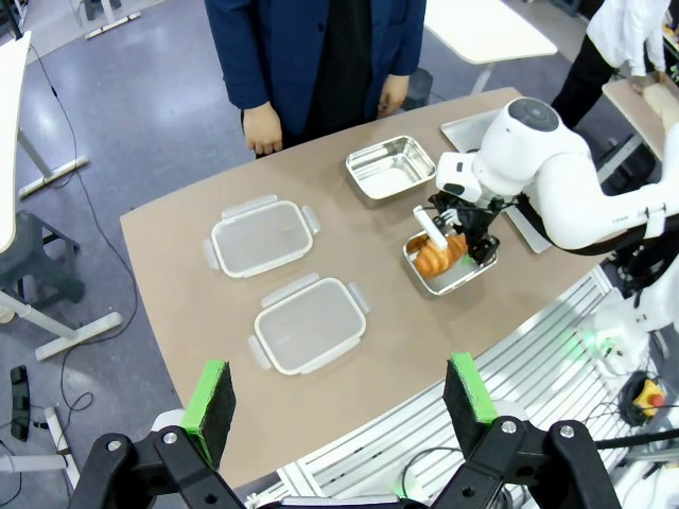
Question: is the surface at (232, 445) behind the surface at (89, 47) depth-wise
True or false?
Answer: False

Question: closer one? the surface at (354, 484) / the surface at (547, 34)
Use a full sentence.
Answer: Between the surface at (354, 484) and the surface at (547, 34), the lens is nearest to the surface at (354, 484).

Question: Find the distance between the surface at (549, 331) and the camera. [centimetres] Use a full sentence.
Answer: Seen from the camera, the surface at (549, 331) lies at a depth of 89.3 cm.

